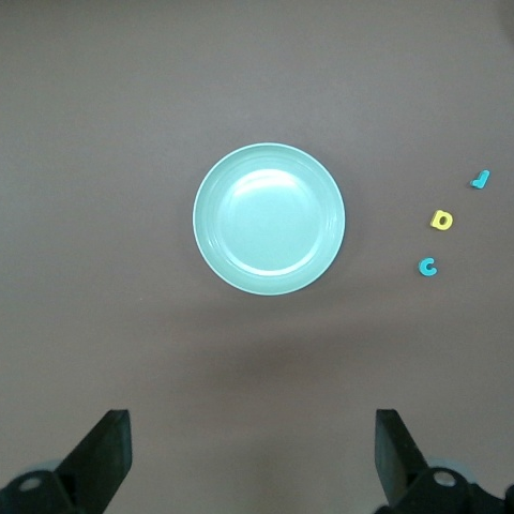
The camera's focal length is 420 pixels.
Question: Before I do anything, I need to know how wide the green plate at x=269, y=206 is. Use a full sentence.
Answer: Measured across, the green plate at x=269, y=206 comes to 19.7 centimeters.

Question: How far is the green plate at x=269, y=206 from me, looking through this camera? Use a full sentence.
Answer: The distance from the camera to the green plate at x=269, y=206 is 55.6 centimeters.

